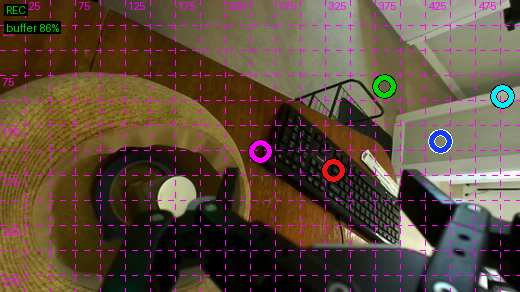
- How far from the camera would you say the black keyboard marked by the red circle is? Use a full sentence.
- From the lens, the black keyboard marked by the red circle is about 0.60 m away.
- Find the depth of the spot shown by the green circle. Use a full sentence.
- Looking through the camera, the spot shown by the green circle is about 2.30 m away.
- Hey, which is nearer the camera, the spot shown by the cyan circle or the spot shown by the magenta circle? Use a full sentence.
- From the camera's viewpoint, the closer of the spot shown by the cyan circle and the spot shown by the magenta circle is the spot shown by the magenta circle.
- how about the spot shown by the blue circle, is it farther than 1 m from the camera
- Yes
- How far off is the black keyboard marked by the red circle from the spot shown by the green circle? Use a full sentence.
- The segment joining the spot shown by the green circle and the black keyboard marked by the red circle has a length of 1.95 m.
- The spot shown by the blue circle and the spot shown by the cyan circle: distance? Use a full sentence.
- The segment joining the spot shown by the blue circle and the spot shown by the cyan circle has a length of 0.45 m.
